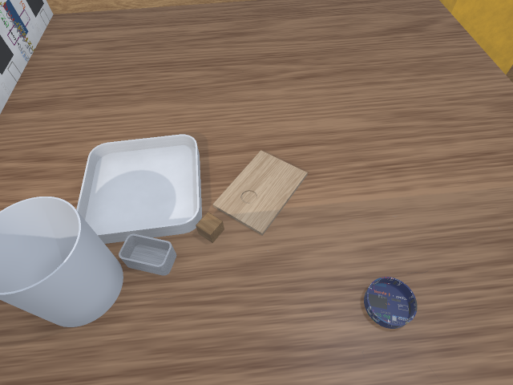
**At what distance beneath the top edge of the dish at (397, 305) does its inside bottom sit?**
Roughly 0.7 inches.

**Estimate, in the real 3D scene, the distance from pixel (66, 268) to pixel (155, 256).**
Roughly 6.7 inches.

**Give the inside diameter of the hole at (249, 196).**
Roughly 1.2 inches.

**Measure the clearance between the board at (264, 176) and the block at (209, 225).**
Roughly 1.0 inches.

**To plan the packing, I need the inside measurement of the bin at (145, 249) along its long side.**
Roughly 2.8 inches.

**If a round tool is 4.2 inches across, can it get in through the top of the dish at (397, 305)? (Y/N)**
N.

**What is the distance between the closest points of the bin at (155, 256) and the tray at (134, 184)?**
Roughly 0.3 inches.

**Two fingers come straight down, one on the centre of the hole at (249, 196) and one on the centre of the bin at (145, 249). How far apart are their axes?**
Roughly 7.7 inches.

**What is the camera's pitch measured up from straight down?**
Roughly 36 deg.

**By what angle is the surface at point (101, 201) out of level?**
Roughly 0 deg.

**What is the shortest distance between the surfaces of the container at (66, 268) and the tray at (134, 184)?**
Roughly 0.4 inches.

